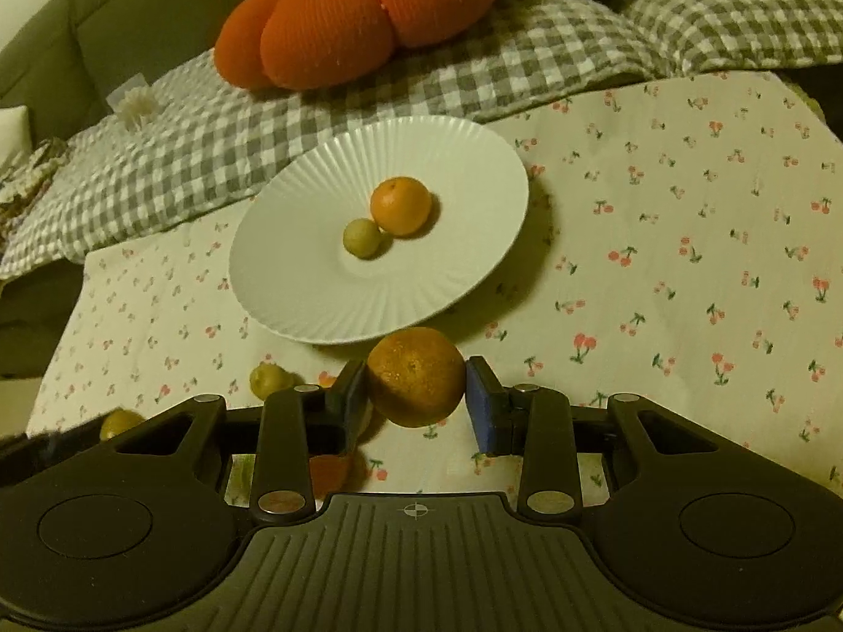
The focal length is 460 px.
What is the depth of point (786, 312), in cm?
18.6
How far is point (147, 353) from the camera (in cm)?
33.7
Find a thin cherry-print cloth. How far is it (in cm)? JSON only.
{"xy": [694, 264], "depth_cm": 22.9}
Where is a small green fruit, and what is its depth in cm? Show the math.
Pixel: (362, 237)
Opposite edges: (348, 223), (377, 253)
Size in pixels = √((377 - 348)² + (253 - 223)²) = 42 px
Real size ≈ 2.8 cm
Depth = focal length · real size / size in pixels = 460 · 2.8 / 42 = 30.7 cm
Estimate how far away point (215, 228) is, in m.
0.42
